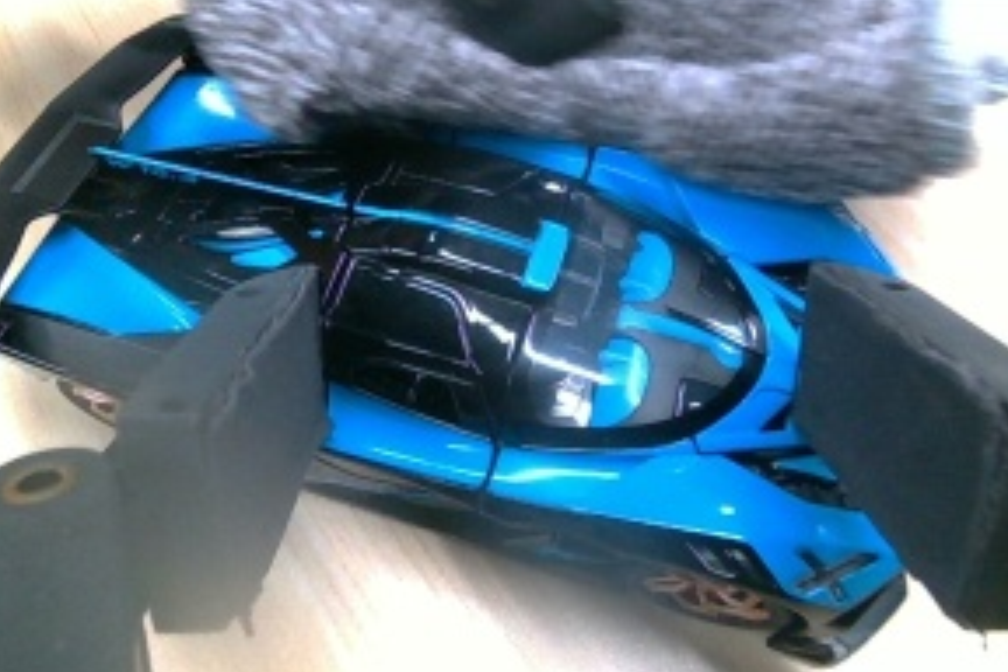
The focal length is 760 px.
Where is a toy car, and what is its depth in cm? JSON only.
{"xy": [568, 292], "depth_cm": 10.4}
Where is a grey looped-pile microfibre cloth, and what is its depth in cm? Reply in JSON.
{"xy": [778, 78], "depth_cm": 11.3}
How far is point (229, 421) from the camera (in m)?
0.065
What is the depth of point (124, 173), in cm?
12.3
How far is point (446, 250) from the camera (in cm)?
10.5
